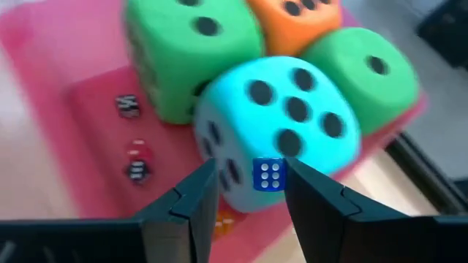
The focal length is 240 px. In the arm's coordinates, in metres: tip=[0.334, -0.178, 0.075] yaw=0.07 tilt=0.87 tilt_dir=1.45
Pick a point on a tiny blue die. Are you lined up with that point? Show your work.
Tiny blue die: pixel (268, 174)
Where the gripper would land if lowered straight down: (255, 171)
Error right in the picture ≈ 0.004 m
Error up in the picture ≈ -0.003 m
Picture right, in the arm's axes = (cos(yaw), sin(yaw)) = (cos(0.07), sin(0.07)) = (0.998, 0.070)
Picture up, in the arm's axes = (-sin(yaw), cos(yaw)) = (-0.070, 0.998)
Move = error right × picture right + error up × picture up = 0.004 × (0.998, 0.070) + (-0.003) × (-0.070, 0.998) = (0.004, -0.003) m
Goal = tip + move = (0.334, -0.178) + (0.004, -0.003) = (0.338, -0.181) m
Distance to move = √(0.004² + (-0.003)²) = 0.005 m
Lined up (within 0.02 m)? 0.005 < 0.02, so yes
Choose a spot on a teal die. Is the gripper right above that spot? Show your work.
Teal die: pixel (281, 127)
Where the gripper would land if lowered straight down: (255, 171)
Error right in the picture ≈ 0.017 m
Error up in the picture ≈ 0.027 m
Picture right, in the arm's axes = (cos(yaw), sin(yaw)) = (cos(0.07), sin(0.07)) = (0.998, 0.070)
Picture up, in the arm's axes = (-sin(yaw), cos(yaw)) = (-0.070, 0.998)
Move = error right × picture right + error up × picture up = 0.017 × (0.998, 0.070) + 0.027 × (-0.070, 0.998) = (0.015, 0.028) m
Goal = tip + move = (0.334, -0.178) + (0.015, 0.028) = (0.349, -0.150) m
Distance to move = √(0.015² + 0.028²) = 0.032 m
Lined up (within 0.02 m)? 0.032 ≥ 0.02, so no
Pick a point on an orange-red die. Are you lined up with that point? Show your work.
Orange-red die: pixel (303, 18)
Where the gripper would land if lowered straight down: (255, 171)
Error right in the picture ≈ 0.042 m
Error up in the picture ≈ 0.118 m
Picture right, in the arm's axes = (cos(yaw), sin(yaw)) = (cos(0.07), sin(0.07)) = (0.998, 0.070)
Picture up, in the arm's axes = (-sin(yaw), cos(yaw)) = (-0.070, 0.998)
Move = error right × picture right + error up × picture up = 0.042 × (0.998, 0.070) + 0.118 × (-0.070, 0.998) = (0.034, 0.121) m
Goal = tip + move = (0.334, -0.178) + (0.034, 0.121) = (0.368, -0.057) m
Distance to move = √(0.034² + 0.121²) = 0.126 m
Lined up (within 0.02 m)? 0.126 ≥ 0.02, so no
